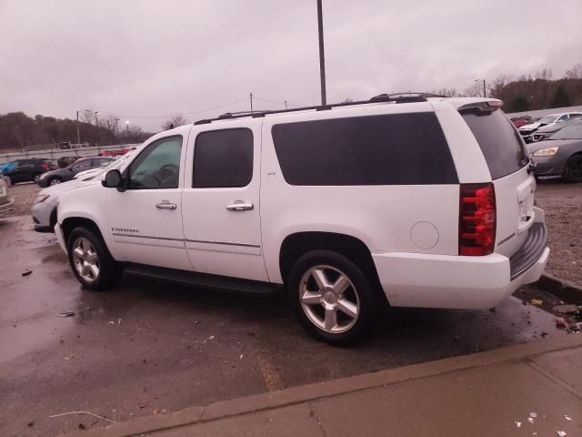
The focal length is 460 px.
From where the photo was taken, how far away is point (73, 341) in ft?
13.9

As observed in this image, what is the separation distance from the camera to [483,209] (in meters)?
2.95

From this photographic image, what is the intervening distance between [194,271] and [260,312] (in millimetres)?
780

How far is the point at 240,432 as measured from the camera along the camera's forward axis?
2656 mm

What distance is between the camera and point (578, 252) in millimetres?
5316

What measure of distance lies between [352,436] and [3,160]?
74572mm

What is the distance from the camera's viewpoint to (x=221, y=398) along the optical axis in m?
3.14

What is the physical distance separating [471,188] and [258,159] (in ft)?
5.64

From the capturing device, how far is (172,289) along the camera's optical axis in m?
5.53

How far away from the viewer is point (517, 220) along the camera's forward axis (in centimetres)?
337

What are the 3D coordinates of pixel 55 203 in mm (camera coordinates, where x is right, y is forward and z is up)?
(-4430, 8578, 282)

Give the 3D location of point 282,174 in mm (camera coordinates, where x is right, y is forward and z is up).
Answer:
(-70, 3703, 357)

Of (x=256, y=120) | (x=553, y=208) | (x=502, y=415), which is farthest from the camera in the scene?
(x=553, y=208)

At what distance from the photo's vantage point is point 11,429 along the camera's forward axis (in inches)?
117

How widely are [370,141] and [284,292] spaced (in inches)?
62.6

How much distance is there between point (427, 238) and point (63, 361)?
3.14m

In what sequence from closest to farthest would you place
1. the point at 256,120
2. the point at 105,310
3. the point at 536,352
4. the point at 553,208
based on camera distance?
the point at 536,352 → the point at 256,120 → the point at 105,310 → the point at 553,208

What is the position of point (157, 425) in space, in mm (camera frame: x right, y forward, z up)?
(-809, 2773, -1256)

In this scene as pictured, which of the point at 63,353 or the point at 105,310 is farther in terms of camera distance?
the point at 105,310

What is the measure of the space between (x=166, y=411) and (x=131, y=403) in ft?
1.00

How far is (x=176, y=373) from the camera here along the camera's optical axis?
138 inches

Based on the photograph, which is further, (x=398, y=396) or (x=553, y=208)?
(x=553, y=208)

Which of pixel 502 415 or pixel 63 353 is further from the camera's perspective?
pixel 63 353
